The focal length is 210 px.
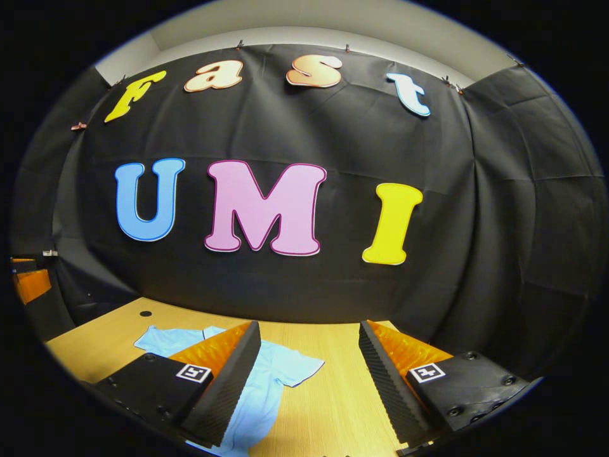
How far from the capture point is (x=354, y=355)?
471 millimetres

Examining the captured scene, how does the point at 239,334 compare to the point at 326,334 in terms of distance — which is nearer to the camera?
the point at 239,334

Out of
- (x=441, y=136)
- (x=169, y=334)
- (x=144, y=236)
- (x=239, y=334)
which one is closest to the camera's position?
(x=239, y=334)

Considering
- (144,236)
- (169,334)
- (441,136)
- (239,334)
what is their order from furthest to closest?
(441,136) → (144,236) → (169,334) → (239,334)

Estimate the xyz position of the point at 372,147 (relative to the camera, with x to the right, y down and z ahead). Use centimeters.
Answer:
(22.6, -31.1, 61.2)

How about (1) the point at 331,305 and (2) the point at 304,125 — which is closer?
(2) the point at 304,125

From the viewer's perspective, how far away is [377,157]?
0.615m

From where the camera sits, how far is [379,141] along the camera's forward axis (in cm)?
61.2

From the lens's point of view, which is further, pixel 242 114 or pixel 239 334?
pixel 242 114

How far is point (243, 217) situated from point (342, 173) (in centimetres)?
34.0

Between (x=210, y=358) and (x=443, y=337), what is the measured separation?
96.8cm

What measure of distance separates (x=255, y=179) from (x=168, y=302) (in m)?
0.671

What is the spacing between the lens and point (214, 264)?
2.031ft

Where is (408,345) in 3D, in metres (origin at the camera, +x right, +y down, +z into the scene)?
(0.061, 0.078, 0.090)

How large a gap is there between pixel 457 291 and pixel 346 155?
77.3cm

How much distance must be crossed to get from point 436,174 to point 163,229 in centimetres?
101.1

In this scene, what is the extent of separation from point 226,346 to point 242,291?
601 millimetres

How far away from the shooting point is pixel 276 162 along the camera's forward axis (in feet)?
1.949

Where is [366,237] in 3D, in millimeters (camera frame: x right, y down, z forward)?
(200, 33, 635)

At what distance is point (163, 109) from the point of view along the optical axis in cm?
52.0

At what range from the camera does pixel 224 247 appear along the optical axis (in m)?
0.599

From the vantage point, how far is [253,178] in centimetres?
58.8

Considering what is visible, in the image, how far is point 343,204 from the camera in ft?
2.042
